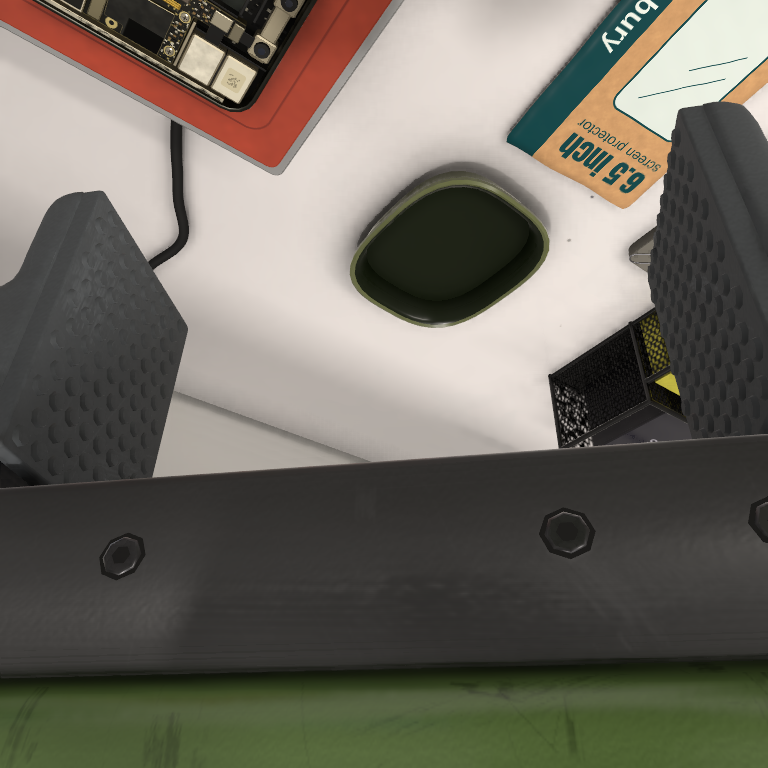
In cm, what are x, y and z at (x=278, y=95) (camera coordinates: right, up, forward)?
(-4.0, 11.0, 26.3)

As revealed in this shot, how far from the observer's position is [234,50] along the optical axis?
246 mm

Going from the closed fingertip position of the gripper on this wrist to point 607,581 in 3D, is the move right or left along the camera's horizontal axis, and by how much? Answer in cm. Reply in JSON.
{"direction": "right", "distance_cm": 1.8}

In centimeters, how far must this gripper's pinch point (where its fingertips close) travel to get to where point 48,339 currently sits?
6.1

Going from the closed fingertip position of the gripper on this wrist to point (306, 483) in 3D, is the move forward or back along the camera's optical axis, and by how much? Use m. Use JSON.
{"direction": "back", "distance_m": 0.058}

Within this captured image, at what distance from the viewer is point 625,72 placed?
0.327 m

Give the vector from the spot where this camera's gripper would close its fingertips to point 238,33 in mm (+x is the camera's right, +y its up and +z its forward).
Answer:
(-51, 93, 110)

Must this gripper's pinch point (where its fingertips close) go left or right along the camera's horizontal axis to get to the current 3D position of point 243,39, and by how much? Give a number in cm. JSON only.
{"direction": "left", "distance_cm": 5.0}

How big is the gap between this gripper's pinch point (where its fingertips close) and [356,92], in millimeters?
247

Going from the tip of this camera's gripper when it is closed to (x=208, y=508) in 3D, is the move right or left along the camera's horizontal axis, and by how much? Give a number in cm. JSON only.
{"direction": "left", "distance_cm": 1.9}

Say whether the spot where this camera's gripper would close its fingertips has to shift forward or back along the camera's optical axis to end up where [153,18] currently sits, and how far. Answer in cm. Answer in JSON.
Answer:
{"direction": "forward", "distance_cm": 10.7}

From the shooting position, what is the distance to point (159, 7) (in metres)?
0.233

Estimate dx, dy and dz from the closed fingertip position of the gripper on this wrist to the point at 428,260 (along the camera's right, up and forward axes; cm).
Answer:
(2.6, 5.0, 30.4)

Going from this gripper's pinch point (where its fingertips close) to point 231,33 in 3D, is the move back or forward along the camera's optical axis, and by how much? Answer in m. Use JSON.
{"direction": "forward", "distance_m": 0.111}

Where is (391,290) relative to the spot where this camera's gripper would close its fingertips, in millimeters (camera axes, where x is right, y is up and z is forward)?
(4, 33, 319)

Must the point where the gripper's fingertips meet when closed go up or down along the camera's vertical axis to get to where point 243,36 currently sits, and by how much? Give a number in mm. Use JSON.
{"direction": "up", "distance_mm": 93}

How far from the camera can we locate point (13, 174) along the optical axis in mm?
390
